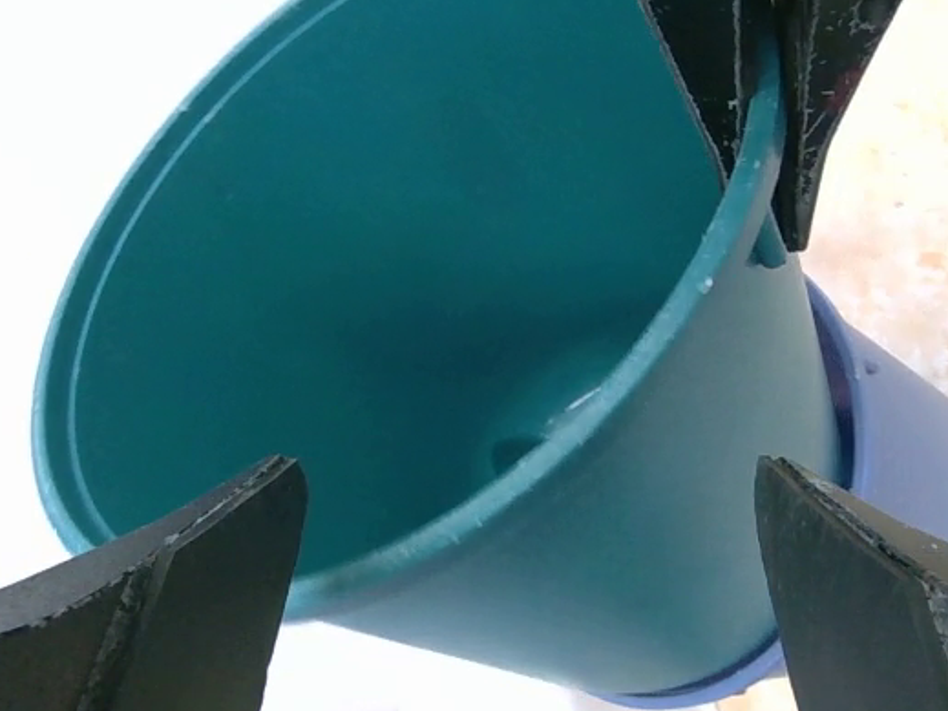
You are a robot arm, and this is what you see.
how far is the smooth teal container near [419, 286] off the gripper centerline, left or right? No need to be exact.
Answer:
2 inches left to line up with the smooth teal container near [419, 286].
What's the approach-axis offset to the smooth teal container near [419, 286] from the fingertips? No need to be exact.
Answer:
8 inches.
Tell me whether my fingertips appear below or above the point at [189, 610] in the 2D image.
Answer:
In the 2D image, the fingertips are above the point at [189, 610].
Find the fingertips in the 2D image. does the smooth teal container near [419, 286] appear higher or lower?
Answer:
The smooth teal container near [419, 286] is higher in the 2D image.
